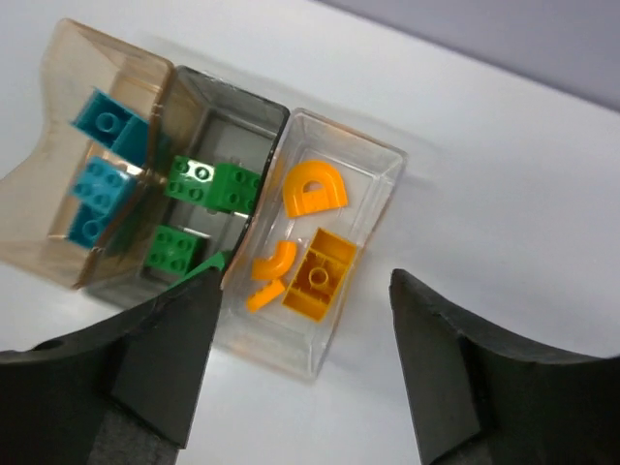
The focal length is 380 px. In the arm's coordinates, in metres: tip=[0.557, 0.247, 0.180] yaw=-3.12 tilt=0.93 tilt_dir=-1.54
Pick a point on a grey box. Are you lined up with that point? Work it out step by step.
Grey box: pixel (233, 102)
Where the gripper would land if lowered straight down: (313, 266)
Error right in the picture ≈ -0.058 m
Error up in the picture ≈ 0.115 m
Picture right, in the arm's axes = (cos(yaw), sin(yaw)) = (cos(-3.12), sin(-3.12)) = (-1.000, -0.022)
Picture up, in the arm's axes = (-sin(yaw), cos(yaw)) = (0.022, -1.000)
Move = error right × picture right + error up × picture up = -0.058 × (-1.000, -0.022) + 0.115 × (0.022, -1.000) = (0.061, -0.114) m
New position = tip + move = (0.557, 0.247) + (0.061, -0.114) = (0.618, 0.133) m
Distance to move = √(0.061² + (-0.114)²) = 0.129 m
Lined up (within 0.02 m)? 0.129 ≥ 0.02, so no
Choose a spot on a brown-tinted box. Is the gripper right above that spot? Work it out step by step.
Brown-tinted box: pixel (61, 60)
Where the gripper would land if lowered straight down: (313, 266)
Error right in the picture ≈ -0.168 m
Error up in the picture ≈ 0.137 m
Picture right, in the arm's axes = (cos(yaw), sin(yaw)) = (cos(-3.12), sin(-3.12)) = (-1.000, -0.022)
Picture up, in the arm's axes = (-sin(yaw), cos(yaw)) = (0.022, -1.000)
Move = error right × picture right + error up × picture up = -0.168 × (-1.000, -0.022) + 0.137 × (0.022, -1.000) = (0.171, -0.133) m
New position = tip + move = (0.557, 0.247) + (0.171, -0.133) = (0.728, 0.114) m
Distance to move = √(0.171² + (-0.133)²) = 0.217 m
Lined up (within 0.02 m)? 0.217 ≥ 0.02, so no
